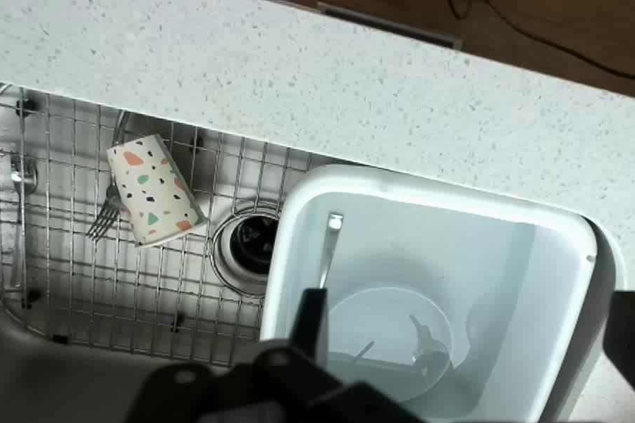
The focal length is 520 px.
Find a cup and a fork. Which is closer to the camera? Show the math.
Cup: pixel (155, 191), depth: about 56.1 cm
Fork: pixel (105, 215), depth: about 64.9 cm
Depths: 56.1 < 64.9
Closer: cup
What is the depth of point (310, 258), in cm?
57.4
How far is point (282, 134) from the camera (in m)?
0.402
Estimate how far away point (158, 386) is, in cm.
10.5
